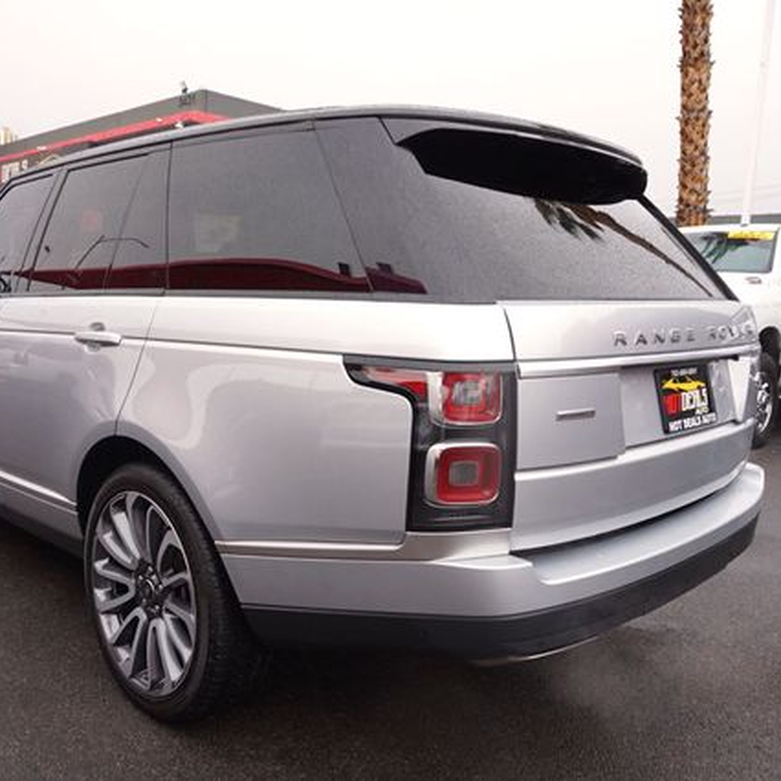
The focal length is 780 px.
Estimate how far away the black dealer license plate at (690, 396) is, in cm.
199.9
